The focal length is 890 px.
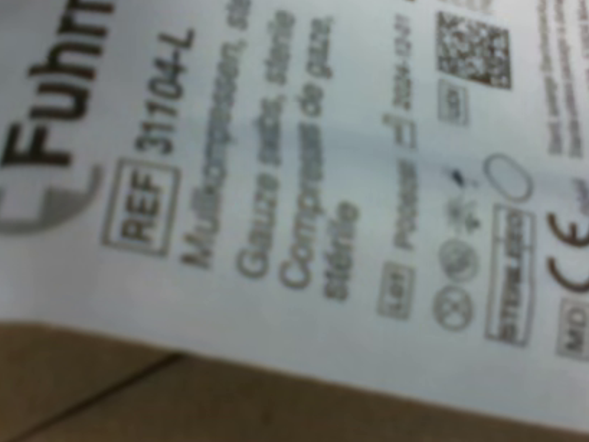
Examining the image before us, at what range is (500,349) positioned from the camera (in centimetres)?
7.8

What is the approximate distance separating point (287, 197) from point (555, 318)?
26mm

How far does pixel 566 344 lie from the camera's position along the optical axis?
3.04 inches

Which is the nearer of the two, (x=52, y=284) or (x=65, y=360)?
(x=52, y=284)

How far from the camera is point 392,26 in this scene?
92mm

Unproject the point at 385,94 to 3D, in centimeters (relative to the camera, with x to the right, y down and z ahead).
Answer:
(0.9, -1.3, 8.7)

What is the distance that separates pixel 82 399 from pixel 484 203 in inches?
1.82

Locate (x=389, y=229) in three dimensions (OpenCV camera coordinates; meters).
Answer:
(0.009, 0.001, 0.081)

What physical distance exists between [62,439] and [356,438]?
1.17 inches

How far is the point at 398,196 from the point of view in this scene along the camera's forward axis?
0.08 meters

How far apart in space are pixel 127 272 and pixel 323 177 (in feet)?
0.06

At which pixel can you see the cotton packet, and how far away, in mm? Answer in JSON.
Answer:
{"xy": [298, 141], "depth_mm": 83}

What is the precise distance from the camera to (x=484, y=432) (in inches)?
3.75

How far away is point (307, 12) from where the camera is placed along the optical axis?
0.09 m

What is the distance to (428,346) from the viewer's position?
0.257 ft

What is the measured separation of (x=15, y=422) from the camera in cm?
9.4
